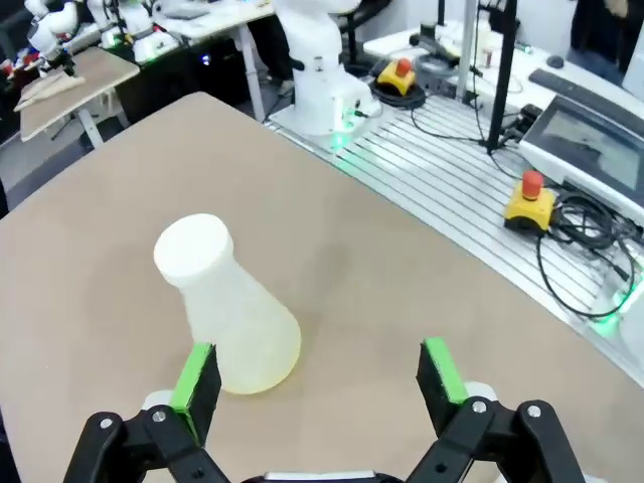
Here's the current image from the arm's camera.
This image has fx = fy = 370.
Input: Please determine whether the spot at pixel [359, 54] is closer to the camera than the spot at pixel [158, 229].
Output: No
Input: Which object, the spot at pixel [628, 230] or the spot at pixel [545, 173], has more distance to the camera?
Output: spot at pixel [545, 173]
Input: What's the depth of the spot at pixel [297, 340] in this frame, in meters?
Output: 0.330
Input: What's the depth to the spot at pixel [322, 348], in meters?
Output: 0.347
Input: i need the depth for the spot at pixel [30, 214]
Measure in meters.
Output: 0.549
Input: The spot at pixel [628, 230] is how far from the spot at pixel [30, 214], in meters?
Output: 1.150
